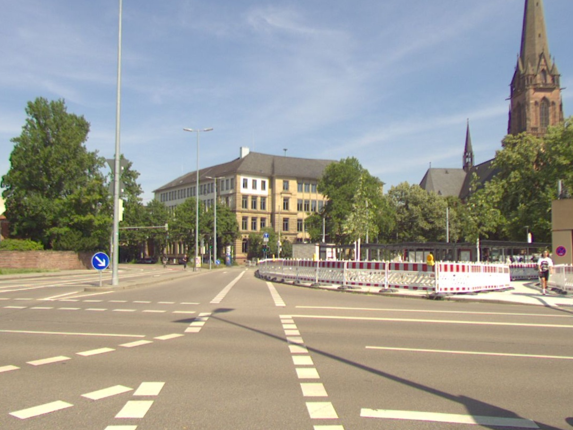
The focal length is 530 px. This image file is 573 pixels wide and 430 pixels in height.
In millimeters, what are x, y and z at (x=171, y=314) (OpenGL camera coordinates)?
(-2468, -2087, -11251)

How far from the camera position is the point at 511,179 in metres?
79.5

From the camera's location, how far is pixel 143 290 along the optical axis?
18.9 m

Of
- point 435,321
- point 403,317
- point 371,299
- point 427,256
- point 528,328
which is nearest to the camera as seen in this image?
point 528,328

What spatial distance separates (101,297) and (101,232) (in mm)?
55255

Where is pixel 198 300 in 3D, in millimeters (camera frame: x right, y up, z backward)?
(-2490, -2359, -14870)

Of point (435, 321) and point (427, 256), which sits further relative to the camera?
point (427, 256)

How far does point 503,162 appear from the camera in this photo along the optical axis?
3207 inches

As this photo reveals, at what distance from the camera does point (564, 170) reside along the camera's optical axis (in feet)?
241

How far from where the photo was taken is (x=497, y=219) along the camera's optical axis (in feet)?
87.1

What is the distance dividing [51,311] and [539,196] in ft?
241

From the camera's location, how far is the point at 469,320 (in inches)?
426

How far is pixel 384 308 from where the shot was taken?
13.3m

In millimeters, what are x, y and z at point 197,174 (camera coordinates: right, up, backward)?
(-7828, 3487, -46378)

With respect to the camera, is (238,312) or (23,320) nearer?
(23,320)

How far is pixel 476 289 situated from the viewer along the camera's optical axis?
63.5ft

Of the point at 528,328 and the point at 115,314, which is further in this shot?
the point at 115,314

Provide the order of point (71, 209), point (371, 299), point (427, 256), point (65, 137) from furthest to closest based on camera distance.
1. point (65, 137)
2. point (71, 209)
3. point (427, 256)
4. point (371, 299)

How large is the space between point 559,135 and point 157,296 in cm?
7003

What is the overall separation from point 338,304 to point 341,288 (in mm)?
8216

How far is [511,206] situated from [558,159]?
11038 mm

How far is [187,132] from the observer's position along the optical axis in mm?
46755

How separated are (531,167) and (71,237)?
2615 inches
